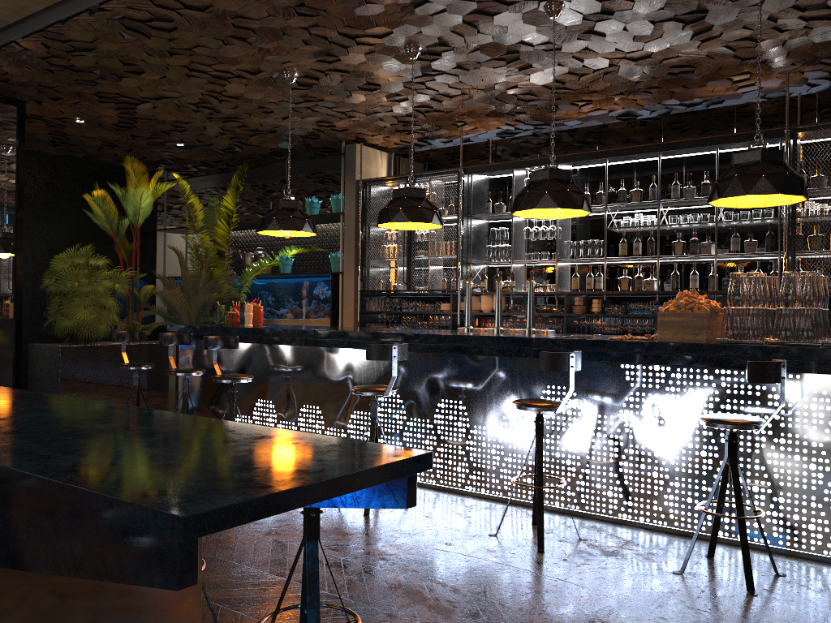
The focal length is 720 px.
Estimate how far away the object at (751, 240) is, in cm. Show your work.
Edges: (751, 227), (749, 253)
Physical span ≈ 26.2 cm
Span in the image = √((751 - 749)² + (253 - 227)²) = 26 px
Depth = focal length · physical span / span in the image = 720 · 26.2 / 26 = 725.5 cm
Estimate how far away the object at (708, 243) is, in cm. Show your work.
Edges: (707, 228), (707, 255)
Physical span ≈ 27.2 cm
Span in the image = 255 - 228 = 27 px
Depth = focal length · physical span / span in the image = 720 · 27.2 / 27 = 725.3 cm
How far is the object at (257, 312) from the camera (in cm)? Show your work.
Edges: (258, 297), (258, 327)
Physical span ≈ 29.3 cm
Span in the image = 327 - 297 = 30 px
Depth = focal length · physical span / span in the image = 720 · 29.3 / 30 = 703.2 cm
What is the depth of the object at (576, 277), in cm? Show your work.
Edges: (576, 266), (575, 292)
Physical span ≈ 28.7 cm
Span in the image = √((576 - 575)² + (292 - 266)²) = 26 px
Depth = focal length · physical span / span in the image = 720 · 28.7 / 26 = 794.8 cm
